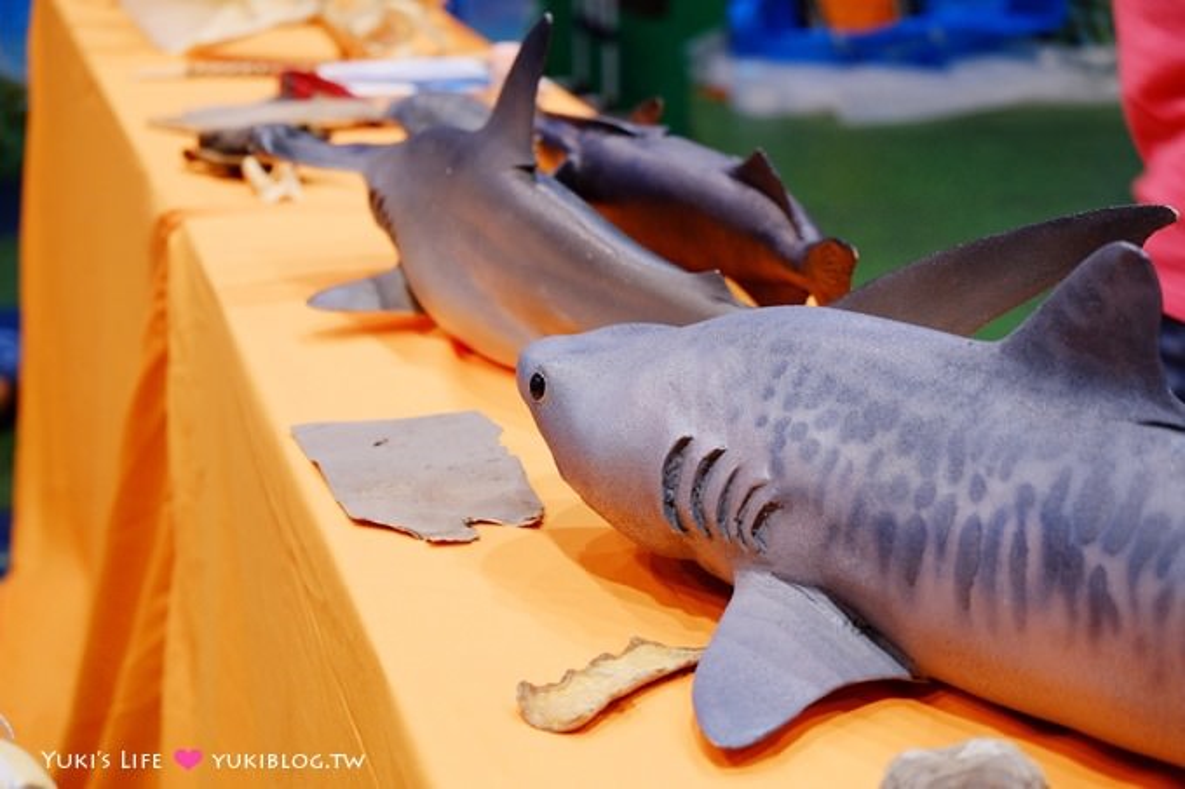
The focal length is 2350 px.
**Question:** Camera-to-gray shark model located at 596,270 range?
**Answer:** I'd estimate 1.71 m.

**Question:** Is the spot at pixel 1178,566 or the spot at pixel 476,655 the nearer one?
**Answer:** The closer one is the spot at pixel 1178,566.

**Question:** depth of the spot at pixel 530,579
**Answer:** I'd estimate 1.50 m.

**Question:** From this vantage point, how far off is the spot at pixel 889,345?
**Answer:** I'd estimate 1.36 m.

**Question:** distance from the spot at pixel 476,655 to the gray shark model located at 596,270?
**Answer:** About 0.39 m, straight-line.

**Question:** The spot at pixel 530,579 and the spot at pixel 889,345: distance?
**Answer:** About 0.30 m, straight-line.

